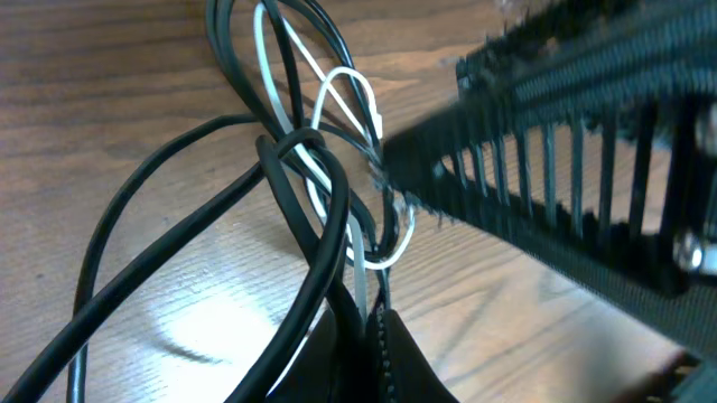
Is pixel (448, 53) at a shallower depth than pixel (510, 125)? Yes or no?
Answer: No
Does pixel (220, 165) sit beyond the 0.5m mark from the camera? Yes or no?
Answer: No
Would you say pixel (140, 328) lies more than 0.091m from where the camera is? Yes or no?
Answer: Yes
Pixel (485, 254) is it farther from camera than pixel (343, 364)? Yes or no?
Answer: Yes
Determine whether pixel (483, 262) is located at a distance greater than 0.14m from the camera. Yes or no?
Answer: Yes
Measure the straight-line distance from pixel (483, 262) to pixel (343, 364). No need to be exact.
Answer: 0.26m
